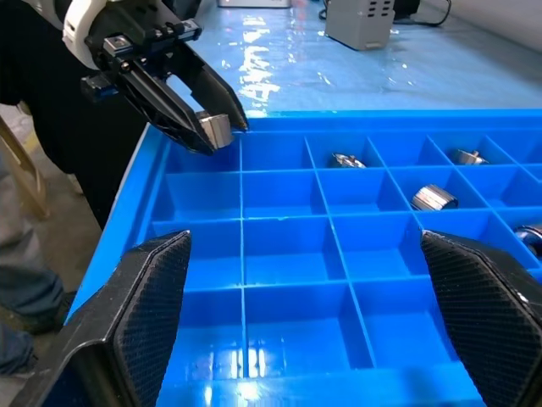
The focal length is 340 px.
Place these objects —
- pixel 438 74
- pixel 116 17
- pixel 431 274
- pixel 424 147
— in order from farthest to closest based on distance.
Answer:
pixel 438 74
pixel 424 147
pixel 116 17
pixel 431 274

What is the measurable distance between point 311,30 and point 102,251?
694 millimetres

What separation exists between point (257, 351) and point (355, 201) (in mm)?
136

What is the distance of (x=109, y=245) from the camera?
16.3 centimetres

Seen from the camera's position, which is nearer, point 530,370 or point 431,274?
point 530,370

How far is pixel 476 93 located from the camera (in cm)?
46.1

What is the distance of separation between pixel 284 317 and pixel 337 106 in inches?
12.45

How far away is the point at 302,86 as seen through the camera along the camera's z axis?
1.533ft

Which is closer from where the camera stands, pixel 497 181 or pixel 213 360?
pixel 213 360

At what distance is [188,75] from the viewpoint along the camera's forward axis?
24.0 cm

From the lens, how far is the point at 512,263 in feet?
0.24

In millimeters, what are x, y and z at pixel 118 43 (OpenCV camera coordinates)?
(-86, -94, 191)

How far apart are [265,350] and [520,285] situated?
5.20 inches

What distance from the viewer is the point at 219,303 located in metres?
0.17

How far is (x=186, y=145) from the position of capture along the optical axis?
205 millimetres

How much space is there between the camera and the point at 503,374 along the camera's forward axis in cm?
6.7

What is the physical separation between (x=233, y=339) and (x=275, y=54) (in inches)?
20.65

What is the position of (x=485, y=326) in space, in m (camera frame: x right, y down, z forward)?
(0.048, 0.027, 0.072)

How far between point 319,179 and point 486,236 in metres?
0.12

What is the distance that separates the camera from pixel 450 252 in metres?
0.09

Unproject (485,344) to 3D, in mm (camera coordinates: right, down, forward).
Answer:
(48, 31, 72)

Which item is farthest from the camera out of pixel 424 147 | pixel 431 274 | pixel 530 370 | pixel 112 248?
pixel 424 147

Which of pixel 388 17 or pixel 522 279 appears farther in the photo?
pixel 388 17
